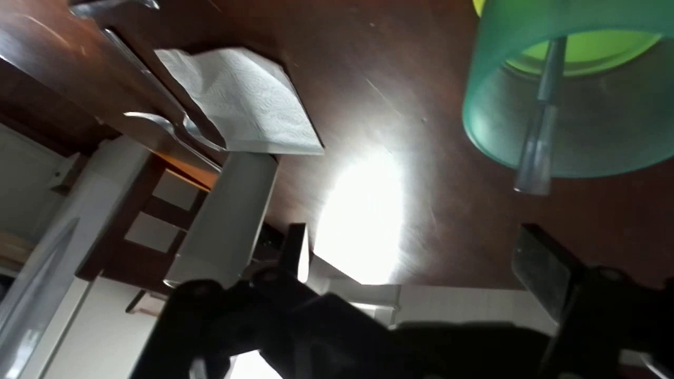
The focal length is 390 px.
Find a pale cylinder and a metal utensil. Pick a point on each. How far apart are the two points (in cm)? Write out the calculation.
Pale cylinder: at (227, 221), depth ≈ 49.4 cm
Metal utensil: at (540, 142), depth ≈ 19.3 cm
Offset in the image plane ≈ 25.2 cm
Depth offset = 49.4 − 19.3 = 30.1 cm
Straight-line distance = √(offset in the image plane² + depth offset²) = √(25.2² + 30.1²) = 39.3 cm
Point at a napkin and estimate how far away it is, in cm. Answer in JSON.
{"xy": [248, 100], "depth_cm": 44.5}
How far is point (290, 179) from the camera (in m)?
0.60
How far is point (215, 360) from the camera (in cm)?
10.7
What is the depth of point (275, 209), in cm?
73.2
